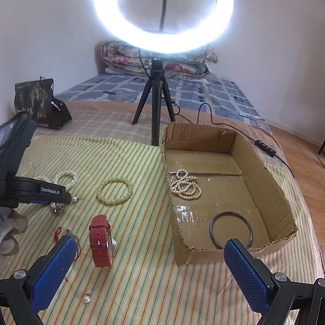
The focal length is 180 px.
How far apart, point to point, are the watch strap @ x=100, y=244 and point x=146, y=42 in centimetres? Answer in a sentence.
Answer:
From the watch strap @ x=100, y=244 to point x=146, y=42 it is 36.1 cm.
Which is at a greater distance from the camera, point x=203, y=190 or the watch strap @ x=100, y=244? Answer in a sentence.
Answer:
Between the watch strap @ x=100, y=244 and point x=203, y=190, the one that lies farther from the camera is point x=203, y=190.
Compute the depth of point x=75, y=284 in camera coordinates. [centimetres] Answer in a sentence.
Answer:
Point x=75, y=284 sits 16.0 cm from the camera.
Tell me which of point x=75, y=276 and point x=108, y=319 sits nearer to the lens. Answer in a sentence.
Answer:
Point x=75, y=276 and point x=108, y=319 differ in depth, and the closer of them is point x=108, y=319.
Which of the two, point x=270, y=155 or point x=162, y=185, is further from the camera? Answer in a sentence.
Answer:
Measured from the camera, the farther of point x=270, y=155 and point x=162, y=185 is point x=270, y=155.
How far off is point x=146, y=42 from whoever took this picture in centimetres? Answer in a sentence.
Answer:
Measured from the camera, point x=146, y=42 is 30.4 cm away.
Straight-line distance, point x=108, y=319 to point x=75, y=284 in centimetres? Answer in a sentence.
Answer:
Point x=108, y=319 and point x=75, y=284 sit about 6.0 cm from each other.
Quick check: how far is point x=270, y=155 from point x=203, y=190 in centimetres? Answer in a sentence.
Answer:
A string stretched from point x=270, y=155 to point x=203, y=190 would measure 28.3 cm.
